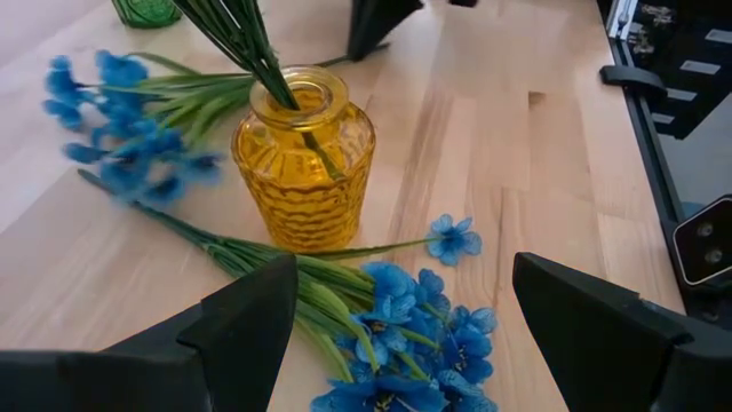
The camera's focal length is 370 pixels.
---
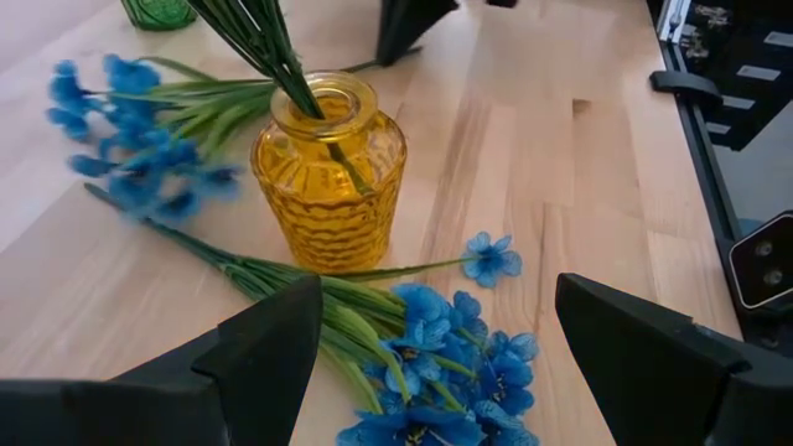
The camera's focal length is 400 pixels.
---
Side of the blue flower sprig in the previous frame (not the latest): left.
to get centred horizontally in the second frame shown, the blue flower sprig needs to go right.
